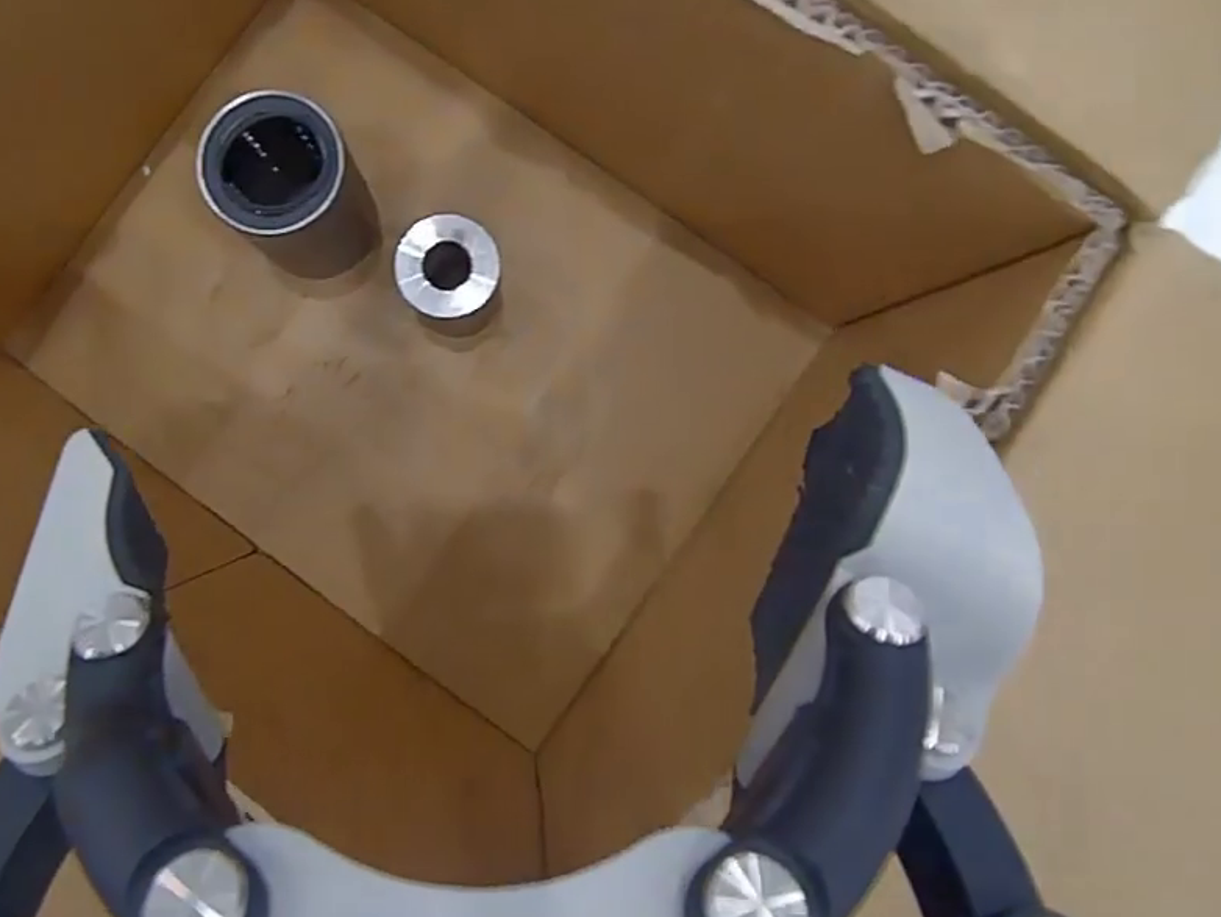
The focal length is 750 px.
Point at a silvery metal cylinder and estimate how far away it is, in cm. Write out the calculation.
Location: (275, 169)
Opposite edges: (222, 220), (347, 155)
Apparent size = sqrt((347 - 222)**2 + (220 - 155)**2) = 141 px
Real size ~ 4.7 cm
Distance from the camera = focal length * real size / apparent size = 750 * 4.7 / 141 = 25.0 cm
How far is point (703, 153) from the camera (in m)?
0.255
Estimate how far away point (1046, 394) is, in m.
0.160
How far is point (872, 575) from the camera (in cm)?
8.4
